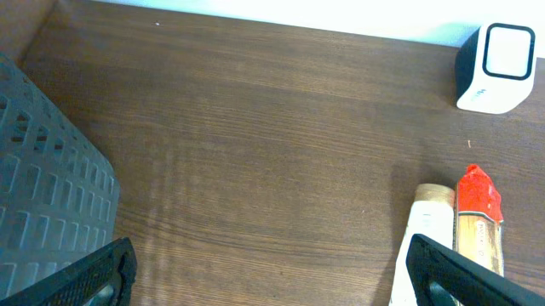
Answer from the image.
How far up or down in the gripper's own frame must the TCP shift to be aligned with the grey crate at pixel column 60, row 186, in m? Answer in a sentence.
The up/down move of the end effector in its own frame that lines it up with the grey crate at pixel column 60, row 186 is 0.072 metres down.
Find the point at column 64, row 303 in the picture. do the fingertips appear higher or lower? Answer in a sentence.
The fingertips are higher in the picture.
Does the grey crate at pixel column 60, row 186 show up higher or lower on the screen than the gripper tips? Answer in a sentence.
The grey crate at pixel column 60, row 186 is higher in the picture.
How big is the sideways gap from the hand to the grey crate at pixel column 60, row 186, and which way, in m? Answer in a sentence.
The left/right displacement of the grey crate at pixel column 60, row 186 relative to the tool tip is 0.206 metres to the left.
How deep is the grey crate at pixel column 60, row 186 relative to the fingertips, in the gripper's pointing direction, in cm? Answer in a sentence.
The remaining forward travel before the fingers are even with the grey crate at pixel column 60, row 186 is 15.2 centimetres.
